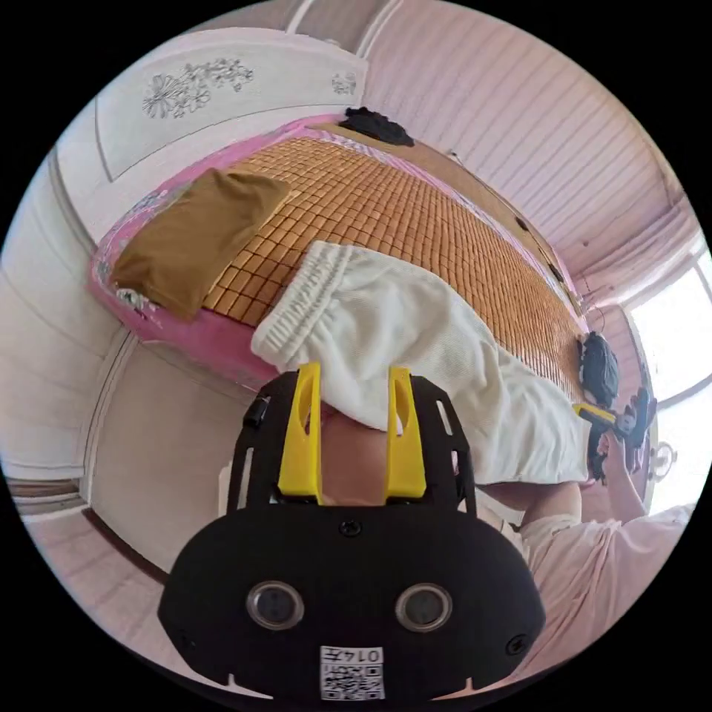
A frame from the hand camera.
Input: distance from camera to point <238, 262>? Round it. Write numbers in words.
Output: twenty-seven centimetres
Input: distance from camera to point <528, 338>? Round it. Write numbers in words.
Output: forty-nine centimetres
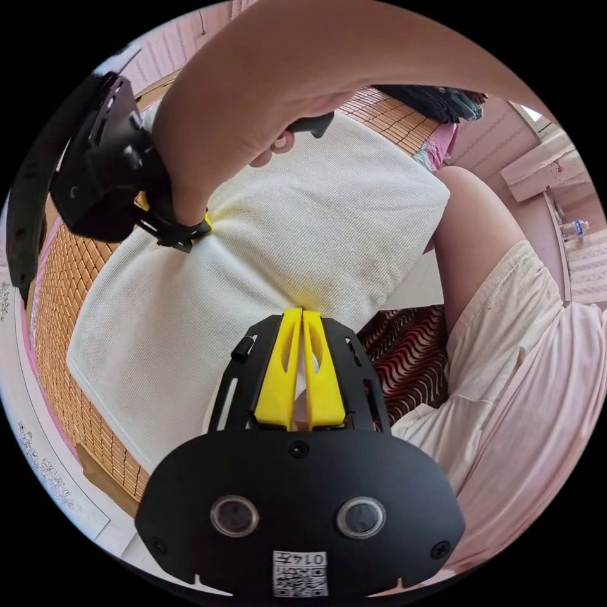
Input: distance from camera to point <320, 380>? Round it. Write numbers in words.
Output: eight centimetres
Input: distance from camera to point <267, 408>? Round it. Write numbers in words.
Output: six centimetres
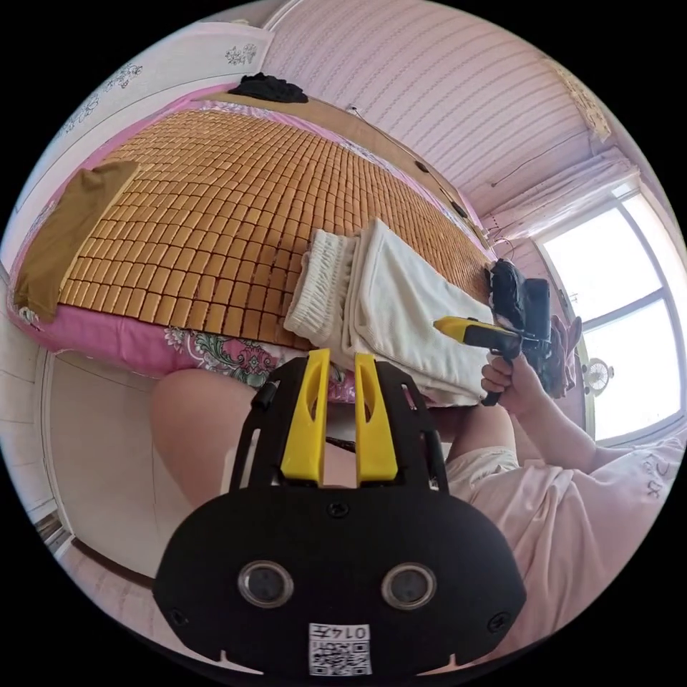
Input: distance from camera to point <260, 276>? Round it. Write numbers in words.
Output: twenty-six centimetres
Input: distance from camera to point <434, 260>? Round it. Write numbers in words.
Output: fifty-six centimetres
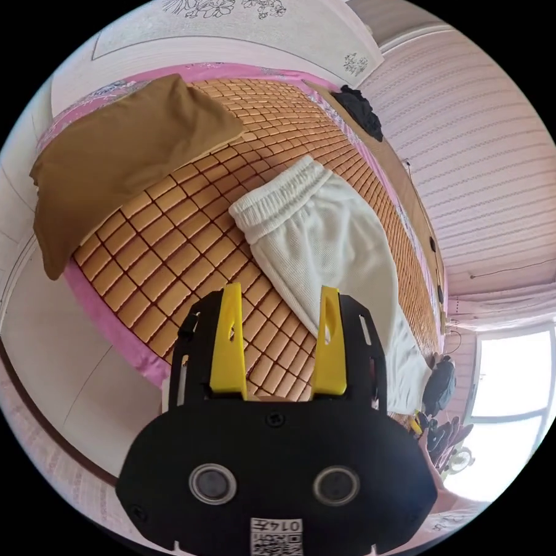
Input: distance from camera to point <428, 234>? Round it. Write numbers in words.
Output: one hundred three centimetres
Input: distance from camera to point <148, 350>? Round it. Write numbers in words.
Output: fourteen centimetres
